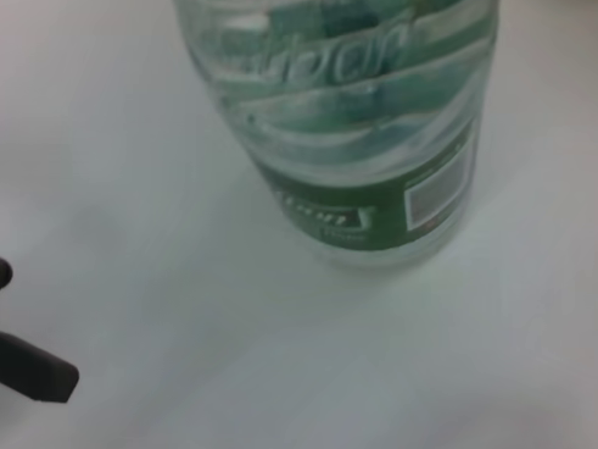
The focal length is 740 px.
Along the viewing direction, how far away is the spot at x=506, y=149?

I'd estimate 23.4 cm.

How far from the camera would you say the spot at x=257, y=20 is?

Around 11.8 cm.

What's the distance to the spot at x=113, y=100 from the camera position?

The spot at x=113, y=100 sits about 26.3 cm away.

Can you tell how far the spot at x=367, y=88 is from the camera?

Somewhere near 12.6 cm.

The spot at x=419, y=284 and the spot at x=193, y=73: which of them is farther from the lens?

Farther: the spot at x=193, y=73

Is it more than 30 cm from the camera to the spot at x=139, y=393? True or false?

False

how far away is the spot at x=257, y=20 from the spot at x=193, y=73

They're about 14.7 cm apart.

